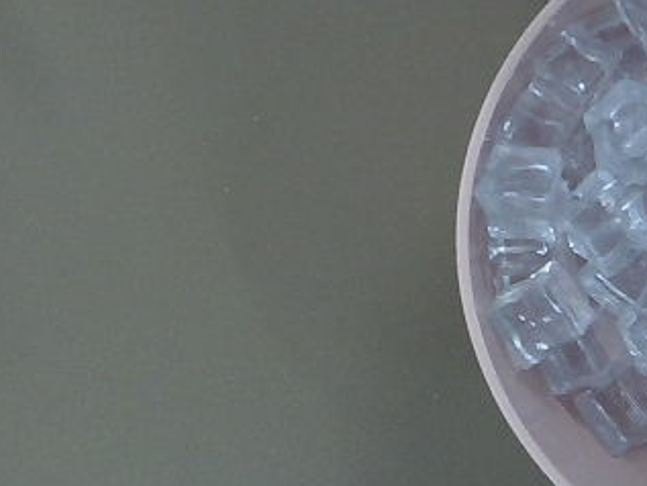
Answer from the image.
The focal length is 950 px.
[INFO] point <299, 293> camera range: 37.2 cm.
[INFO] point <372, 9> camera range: 35.9 cm.
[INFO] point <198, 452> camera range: 38.2 cm.
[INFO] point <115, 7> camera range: 37.0 cm.
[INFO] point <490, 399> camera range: 36.8 cm.
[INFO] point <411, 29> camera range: 35.8 cm.
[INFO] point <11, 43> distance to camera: 37.6 cm.
